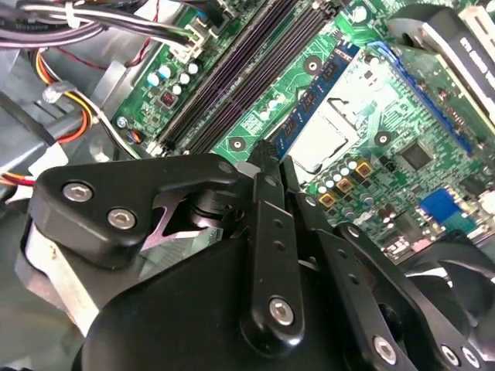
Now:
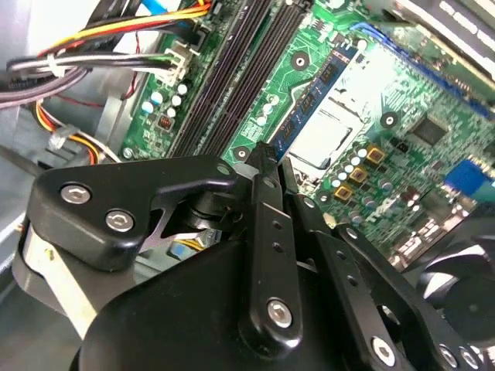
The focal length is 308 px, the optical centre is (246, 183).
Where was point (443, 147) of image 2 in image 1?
[425, 173]
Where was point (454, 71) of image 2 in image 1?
[455, 104]
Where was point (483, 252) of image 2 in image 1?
[445, 274]
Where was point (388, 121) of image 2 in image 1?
[382, 140]
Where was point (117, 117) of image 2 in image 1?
[118, 83]
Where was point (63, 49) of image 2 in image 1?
[82, 1]
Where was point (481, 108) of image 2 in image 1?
[466, 143]
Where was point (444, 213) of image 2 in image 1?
[414, 235]
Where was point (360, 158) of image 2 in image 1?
[349, 170]
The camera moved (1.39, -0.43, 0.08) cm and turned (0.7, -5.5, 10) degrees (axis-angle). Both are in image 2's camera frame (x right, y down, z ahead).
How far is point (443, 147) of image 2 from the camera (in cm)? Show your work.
Match in image 1: (425, 173)
Lens distortion: small
With the camera's turn undone = (425, 173) rotated by (-0.7, 5.5, -10) degrees = (462, 141)
Disparity in x = 462 − 443 = 19 px
Pixels from centre = 462 − 246 = 216 px
Depth = (focal length × move right − pixels from centre × move ahead) / disparity = (308 × 1.39 − 216 × 0.08) / 19 = (428.12 − 17.28) / 19 = 410.84 / 19 = 21.6 cm
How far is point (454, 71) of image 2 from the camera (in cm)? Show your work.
Match in image 1: (455, 104)
Lens distortion: small
With the camera's turn undone = (455, 104) rotated by (-0.7, 5.5, -10) degrees = (482, 62)
Disparity in x = 482 − 454 = 28 px
Pixels from centre = 482 − 246 = 236 px
Depth = (focal length × move right − pixels from centre × move ahead) / disparity = (308 × 1.39 − 236 × 0.08) / 28 = (428.12 − 18.88) / 28 = 409.24 / 28 = 14.6 cm
